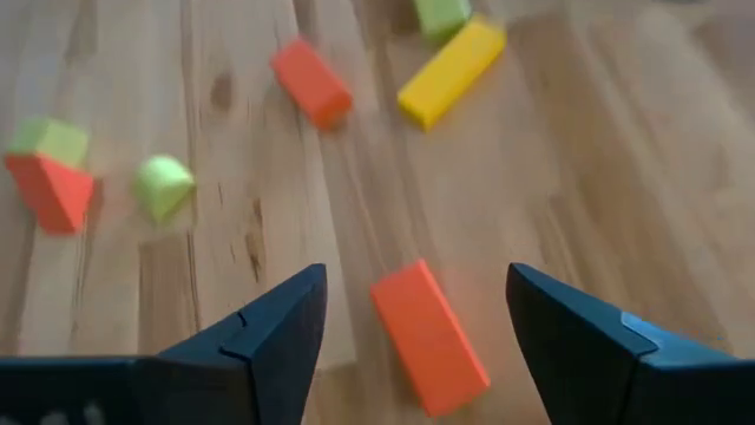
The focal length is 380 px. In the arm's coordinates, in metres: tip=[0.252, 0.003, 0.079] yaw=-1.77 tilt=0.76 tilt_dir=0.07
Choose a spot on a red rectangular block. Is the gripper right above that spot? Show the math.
Red rectangular block: pixel (431, 337)
Where the gripper would land: (443, 306)
Gap right in the image ≈ -0.006 m
Gap up in the image ≈ -0.012 m
Image right, in the arm's axes = (cos(yaw), sin(yaw)) = (cos(-1.77), sin(-1.77)) = (-0.198, -0.980)
Image up, in the arm's axes = (-sin(yaw), cos(yaw)) = (0.980, -0.198)
Move = gap right · image right + gap up · image up = -0.006 · (-0.198, -0.980) + (-0.012) · (0.980, -0.198) = (-0.011, 0.008) m
Goal = tip + move = (0.252, 0.003) + (-0.011, 0.008) = (0.241, 0.011) m
Length of the move = √((-0.011)² + 0.008²) = 0.014 m
Lined up (within 0.02 m)? 0.014 < 0.02, so yes
